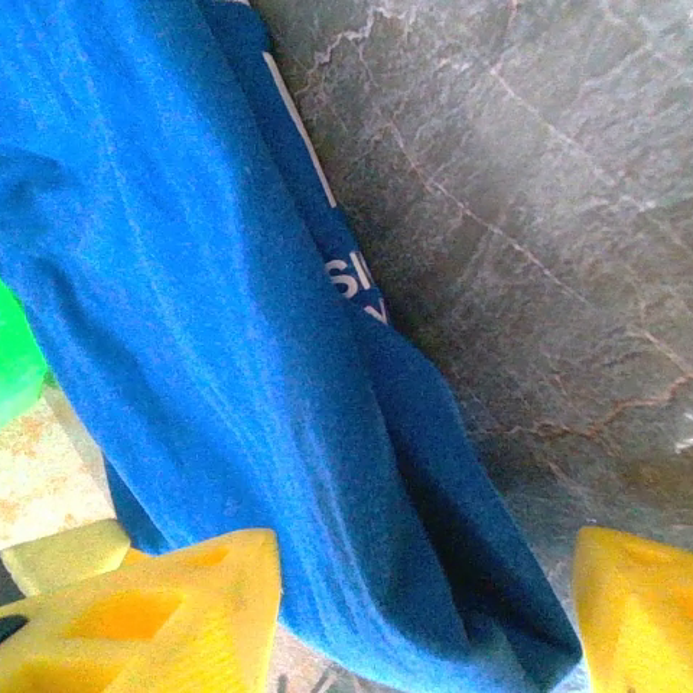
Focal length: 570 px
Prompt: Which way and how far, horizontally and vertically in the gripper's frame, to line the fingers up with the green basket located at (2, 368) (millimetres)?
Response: 300 mm to the left, 118 mm down

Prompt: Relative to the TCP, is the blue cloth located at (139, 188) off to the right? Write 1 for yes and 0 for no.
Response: 0

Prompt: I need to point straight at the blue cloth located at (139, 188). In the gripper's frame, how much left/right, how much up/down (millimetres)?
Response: 56 mm to the left, 52 mm up

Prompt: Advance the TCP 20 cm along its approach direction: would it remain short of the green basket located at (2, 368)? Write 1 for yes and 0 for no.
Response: 1

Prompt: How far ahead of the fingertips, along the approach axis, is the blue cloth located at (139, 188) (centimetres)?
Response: 4.2 cm

